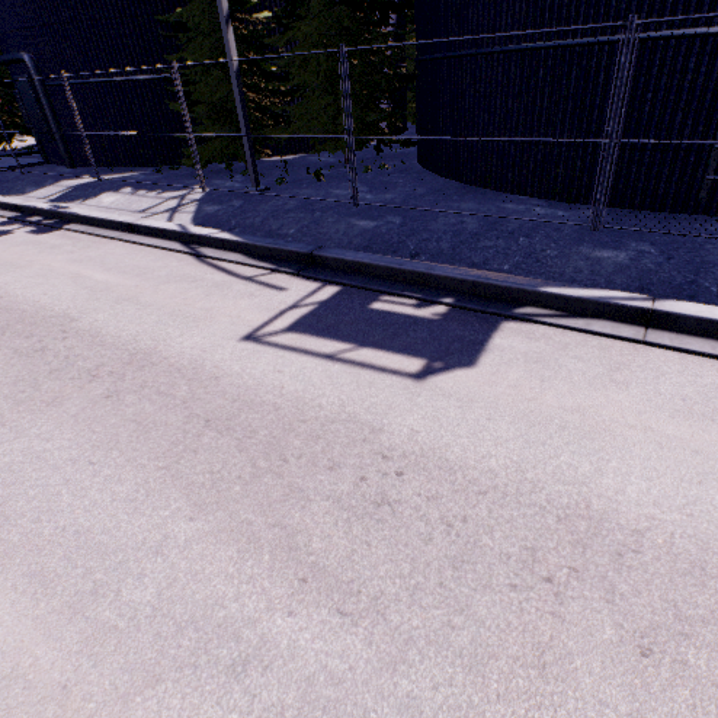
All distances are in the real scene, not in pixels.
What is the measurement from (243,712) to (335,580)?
808 mm

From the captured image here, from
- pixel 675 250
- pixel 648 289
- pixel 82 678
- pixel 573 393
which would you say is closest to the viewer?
pixel 82 678

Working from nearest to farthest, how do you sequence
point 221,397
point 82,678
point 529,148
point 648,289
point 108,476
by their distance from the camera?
point 82,678 → point 108,476 → point 221,397 → point 648,289 → point 529,148

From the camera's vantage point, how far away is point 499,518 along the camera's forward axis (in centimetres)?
324

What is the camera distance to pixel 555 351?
16.6 ft

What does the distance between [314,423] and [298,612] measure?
1.77m

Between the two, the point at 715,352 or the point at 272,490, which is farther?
the point at 715,352

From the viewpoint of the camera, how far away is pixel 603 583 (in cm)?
276

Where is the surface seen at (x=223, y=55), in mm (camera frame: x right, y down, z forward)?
(-4078, -9194, 14277)

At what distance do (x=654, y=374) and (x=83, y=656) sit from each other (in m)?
5.11

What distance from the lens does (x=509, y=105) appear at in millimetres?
10147

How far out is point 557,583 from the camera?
2.80 metres

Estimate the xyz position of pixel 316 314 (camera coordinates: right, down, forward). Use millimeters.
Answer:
(-561, -600, 6312)

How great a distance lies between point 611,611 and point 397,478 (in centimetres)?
163

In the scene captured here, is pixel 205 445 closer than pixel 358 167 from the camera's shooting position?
Yes

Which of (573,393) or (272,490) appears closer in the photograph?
(272,490)

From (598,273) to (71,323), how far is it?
25.1 ft

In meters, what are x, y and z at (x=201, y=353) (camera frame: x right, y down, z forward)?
(-1.85, -0.06, 5.63)

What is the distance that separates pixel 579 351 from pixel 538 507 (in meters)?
2.37

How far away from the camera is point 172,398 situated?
192 inches

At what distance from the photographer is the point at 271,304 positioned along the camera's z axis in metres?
6.71

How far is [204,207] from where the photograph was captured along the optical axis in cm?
1226

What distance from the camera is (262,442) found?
13.7 feet
